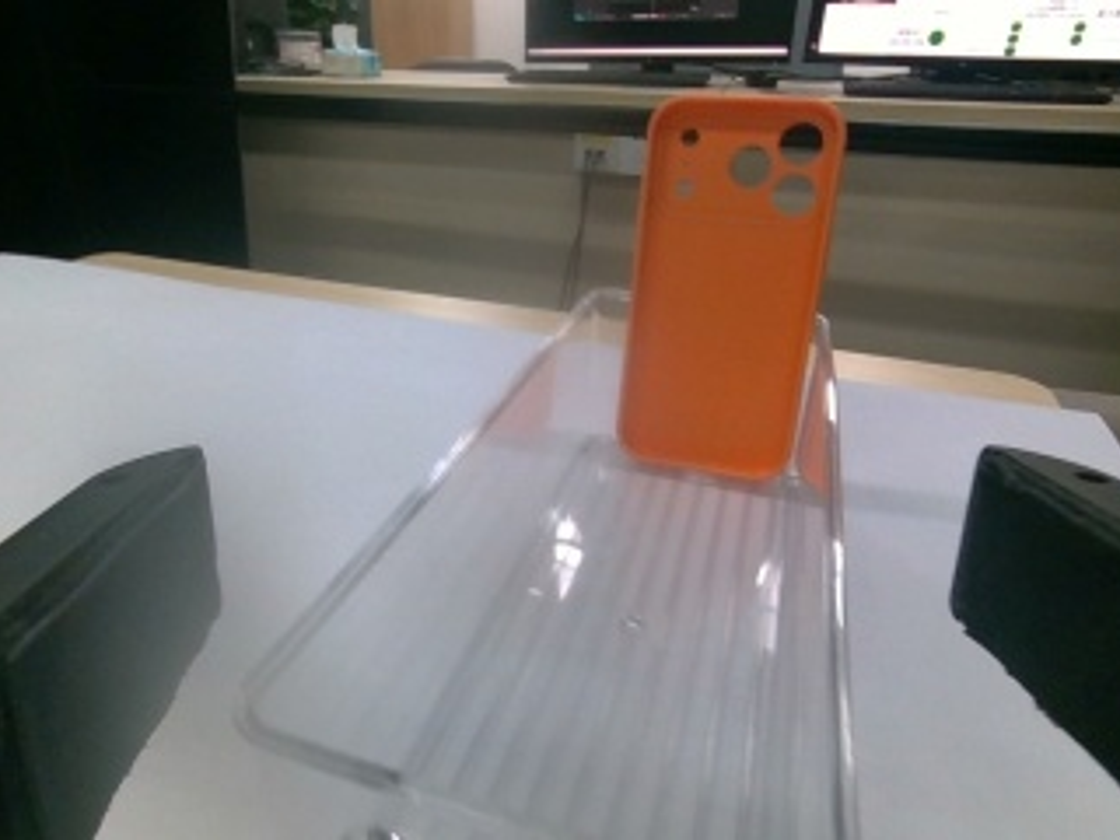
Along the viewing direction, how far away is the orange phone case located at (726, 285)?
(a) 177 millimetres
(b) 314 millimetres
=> b
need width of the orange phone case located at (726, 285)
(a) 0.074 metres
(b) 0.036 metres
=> a
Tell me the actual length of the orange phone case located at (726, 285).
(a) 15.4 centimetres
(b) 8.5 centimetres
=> a
